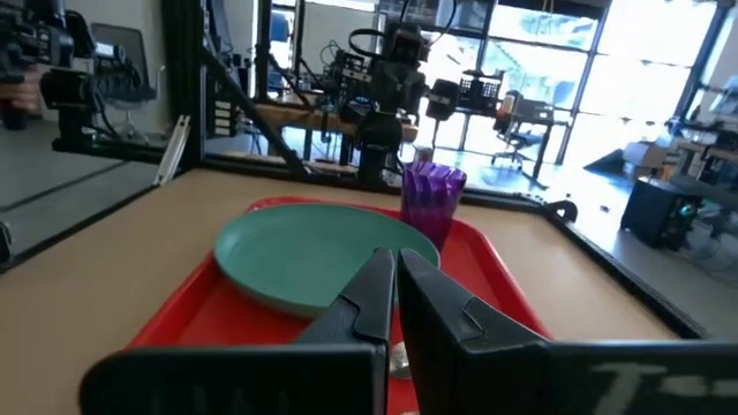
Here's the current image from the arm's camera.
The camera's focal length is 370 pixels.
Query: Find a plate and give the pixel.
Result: (x=299, y=259)
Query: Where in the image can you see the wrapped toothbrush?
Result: not in this picture
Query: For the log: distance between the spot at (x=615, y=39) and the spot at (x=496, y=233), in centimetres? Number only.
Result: 510.9
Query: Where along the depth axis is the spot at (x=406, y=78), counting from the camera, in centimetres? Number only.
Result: 55.2
